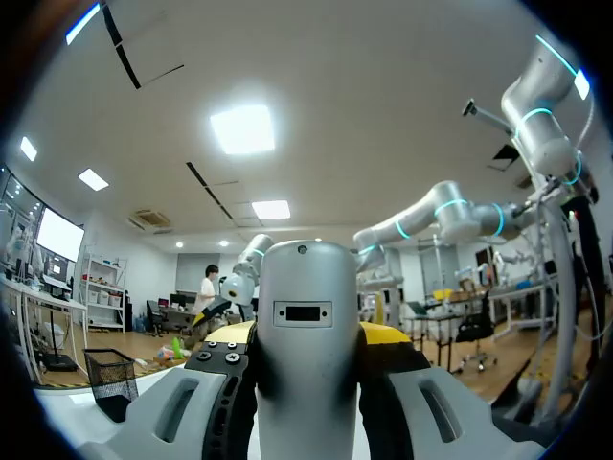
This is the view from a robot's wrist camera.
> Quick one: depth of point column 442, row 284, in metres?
3.786
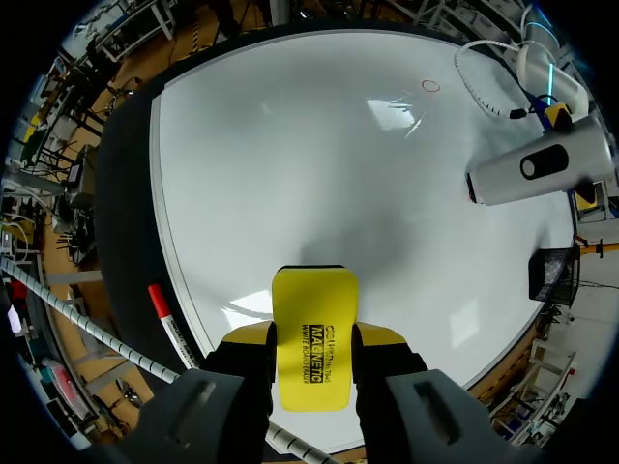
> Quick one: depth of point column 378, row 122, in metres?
0.187
